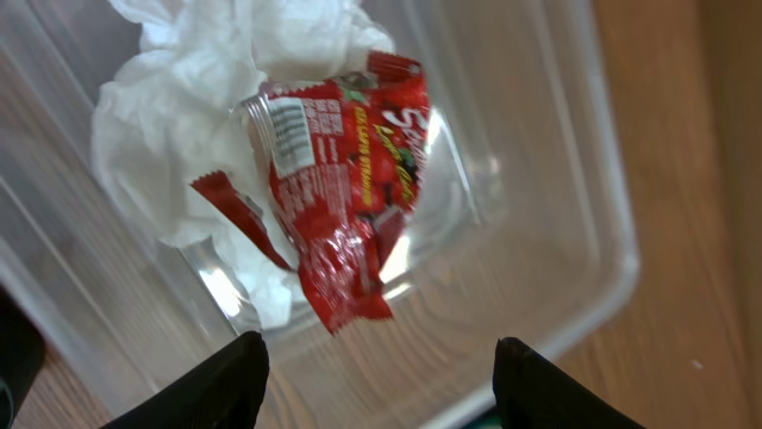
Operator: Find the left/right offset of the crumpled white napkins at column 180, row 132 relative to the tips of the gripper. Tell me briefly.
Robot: Just about 8.4 cm to the left.
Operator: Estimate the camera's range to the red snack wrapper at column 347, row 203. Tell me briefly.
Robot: Somewhere near 18.3 cm.
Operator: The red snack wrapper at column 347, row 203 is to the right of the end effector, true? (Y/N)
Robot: N.
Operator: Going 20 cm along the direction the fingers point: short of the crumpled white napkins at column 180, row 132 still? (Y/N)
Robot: N.
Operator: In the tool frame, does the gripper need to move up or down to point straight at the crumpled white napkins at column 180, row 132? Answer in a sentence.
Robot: Shift up.
